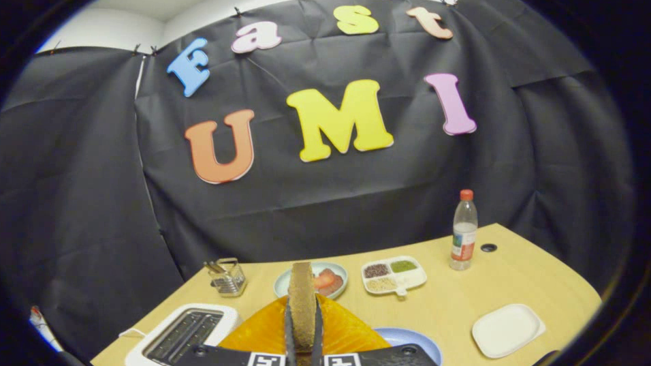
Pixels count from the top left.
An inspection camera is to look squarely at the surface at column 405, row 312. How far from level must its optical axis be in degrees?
about 90 degrees
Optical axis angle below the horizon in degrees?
about 7 degrees
